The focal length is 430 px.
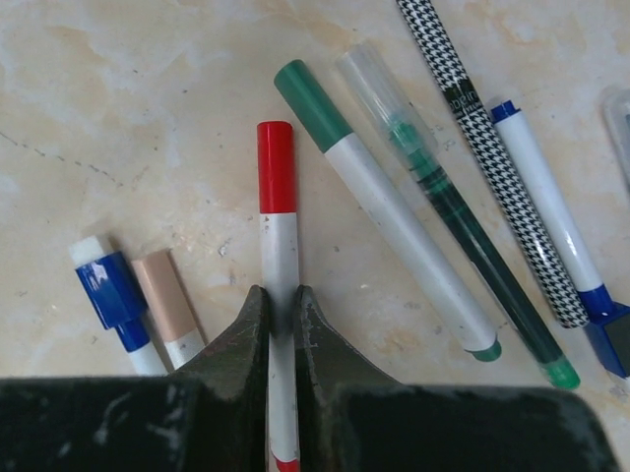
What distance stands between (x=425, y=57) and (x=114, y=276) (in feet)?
0.423

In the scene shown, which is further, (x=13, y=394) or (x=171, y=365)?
(x=171, y=365)

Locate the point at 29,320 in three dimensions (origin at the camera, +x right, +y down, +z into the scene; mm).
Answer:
(-105, 31, 150)

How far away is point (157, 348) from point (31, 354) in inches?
1.85

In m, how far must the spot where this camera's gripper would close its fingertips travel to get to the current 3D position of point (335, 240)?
0.027

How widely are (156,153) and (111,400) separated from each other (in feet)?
0.422

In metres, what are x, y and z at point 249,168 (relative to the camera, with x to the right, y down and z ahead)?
(-0.023, -0.024, 0.149)

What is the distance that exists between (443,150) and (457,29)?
0.042m

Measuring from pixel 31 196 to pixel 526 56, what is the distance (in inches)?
7.13

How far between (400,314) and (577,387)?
0.241 feet

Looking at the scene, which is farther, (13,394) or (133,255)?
(133,255)

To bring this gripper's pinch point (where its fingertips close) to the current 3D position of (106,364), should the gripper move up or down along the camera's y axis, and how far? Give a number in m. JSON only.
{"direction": "down", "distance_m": 0.026}

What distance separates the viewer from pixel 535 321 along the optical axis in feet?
0.493

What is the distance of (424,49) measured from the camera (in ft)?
0.475

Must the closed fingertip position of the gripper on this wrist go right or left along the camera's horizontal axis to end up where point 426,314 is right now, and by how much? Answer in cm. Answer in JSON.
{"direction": "right", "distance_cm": 5.1}

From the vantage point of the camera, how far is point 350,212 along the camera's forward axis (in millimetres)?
153

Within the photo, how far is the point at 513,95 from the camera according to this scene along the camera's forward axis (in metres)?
0.152

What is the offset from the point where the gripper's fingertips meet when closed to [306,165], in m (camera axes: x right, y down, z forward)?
(0.007, -0.046, 0.002)

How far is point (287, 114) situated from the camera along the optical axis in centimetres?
14.9

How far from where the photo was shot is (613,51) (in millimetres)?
152

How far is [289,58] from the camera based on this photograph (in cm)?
14.7

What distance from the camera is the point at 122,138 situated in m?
0.146

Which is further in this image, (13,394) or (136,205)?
(136,205)

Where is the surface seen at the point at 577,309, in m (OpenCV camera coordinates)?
(0.091, 0.026, 0.151)

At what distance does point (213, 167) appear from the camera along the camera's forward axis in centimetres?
14.9
